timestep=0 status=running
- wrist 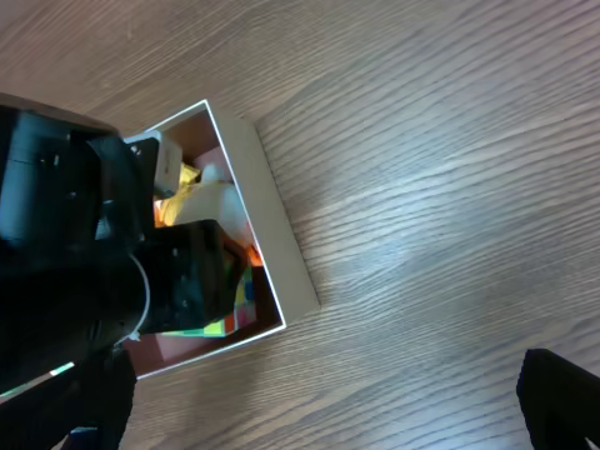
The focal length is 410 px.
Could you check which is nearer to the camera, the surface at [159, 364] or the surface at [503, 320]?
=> The surface at [503, 320], I think.
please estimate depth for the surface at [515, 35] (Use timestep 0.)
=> The depth is 13.3 in.
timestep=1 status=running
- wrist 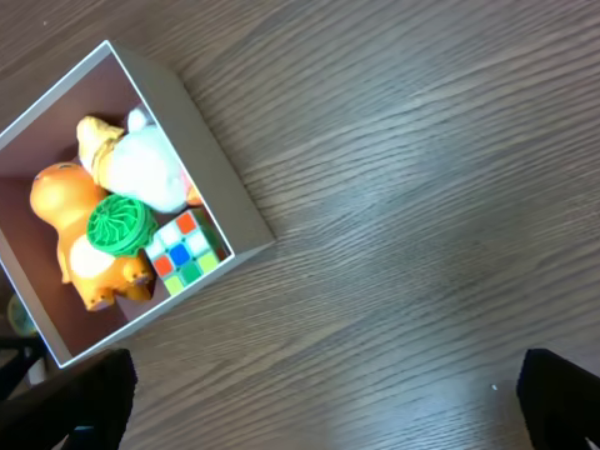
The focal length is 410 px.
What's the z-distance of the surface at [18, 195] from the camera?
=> The camera is 15.6 in from the surface at [18, 195].
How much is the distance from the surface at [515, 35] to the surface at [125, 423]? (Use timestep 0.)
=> Estimated: 15.5 in.
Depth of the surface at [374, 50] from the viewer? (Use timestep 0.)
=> Somewhere near 14.9 in.
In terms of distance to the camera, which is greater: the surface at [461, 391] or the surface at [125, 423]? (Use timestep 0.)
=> Looks like the surface at [461, 391].
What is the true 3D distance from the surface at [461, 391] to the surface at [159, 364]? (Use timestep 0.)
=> Around 11.8 in.
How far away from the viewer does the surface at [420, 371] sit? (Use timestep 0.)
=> It's about 14.1 in away.
